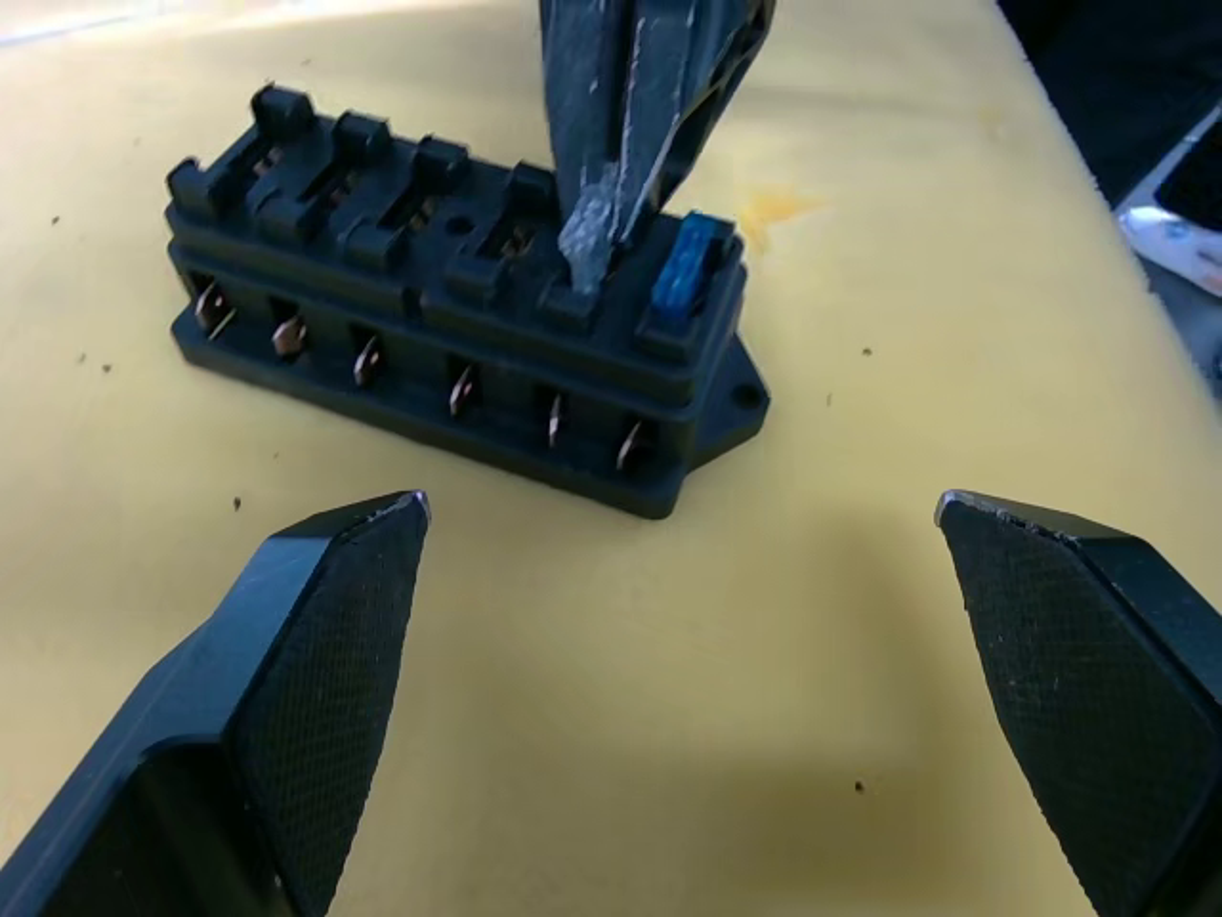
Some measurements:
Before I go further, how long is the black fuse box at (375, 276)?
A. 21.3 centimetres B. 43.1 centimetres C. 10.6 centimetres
C. 10.6 centimetres

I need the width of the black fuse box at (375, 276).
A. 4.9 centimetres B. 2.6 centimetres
A. 4.9 centimetres

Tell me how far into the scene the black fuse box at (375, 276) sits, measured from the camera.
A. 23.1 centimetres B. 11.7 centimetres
B. 11.7 centimetres

